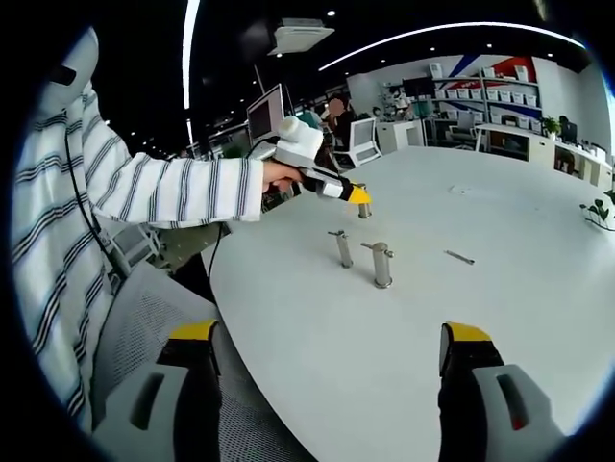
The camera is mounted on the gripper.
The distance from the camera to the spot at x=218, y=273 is 16.1 inches.
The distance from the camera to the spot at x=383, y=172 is 27.5 inches.
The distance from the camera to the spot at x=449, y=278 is 9.4 inches.
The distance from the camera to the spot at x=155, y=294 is 8.6 inches.
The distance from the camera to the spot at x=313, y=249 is 15.5 inches.
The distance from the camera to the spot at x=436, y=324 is 7.5 inches.
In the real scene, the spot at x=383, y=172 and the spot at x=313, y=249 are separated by 18.5 inches, point to point.
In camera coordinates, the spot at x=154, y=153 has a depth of 132.4 inches.
